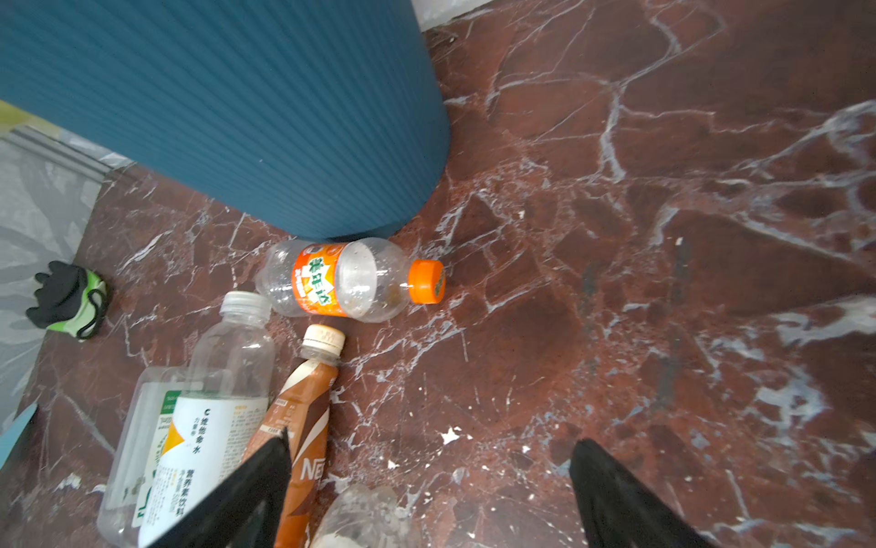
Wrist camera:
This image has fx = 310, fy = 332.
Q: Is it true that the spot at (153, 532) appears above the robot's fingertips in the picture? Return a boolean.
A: false
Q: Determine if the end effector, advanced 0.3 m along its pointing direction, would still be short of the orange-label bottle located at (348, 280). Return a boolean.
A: false
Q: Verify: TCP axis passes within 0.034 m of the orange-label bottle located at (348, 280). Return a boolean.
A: false
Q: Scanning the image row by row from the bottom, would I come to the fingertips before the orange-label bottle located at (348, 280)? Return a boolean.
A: true
